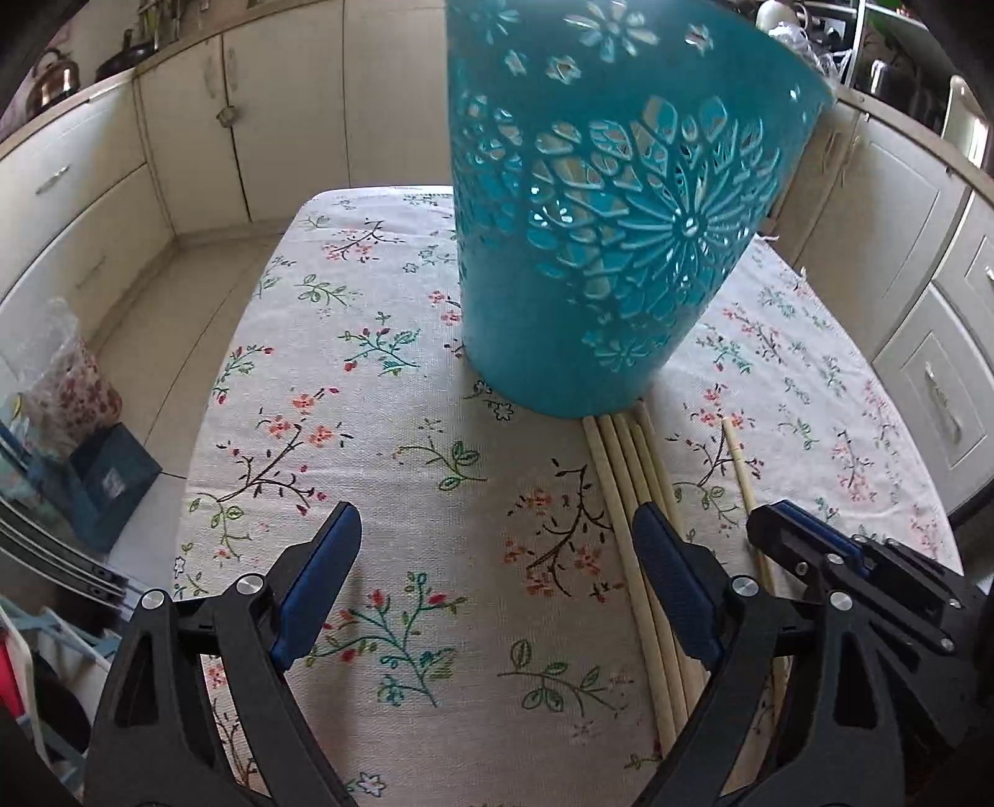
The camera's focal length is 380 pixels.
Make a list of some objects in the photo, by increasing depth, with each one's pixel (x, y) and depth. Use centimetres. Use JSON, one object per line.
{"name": "teal plastic basket", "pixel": [614, 161], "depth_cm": 7.4}
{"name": "wooden stick", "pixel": [691, 670], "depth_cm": 10.0}
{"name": "wooden stick", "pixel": [671, 653], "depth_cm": 10.5}
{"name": "wooden stick", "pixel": [670, 508], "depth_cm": 14.3}

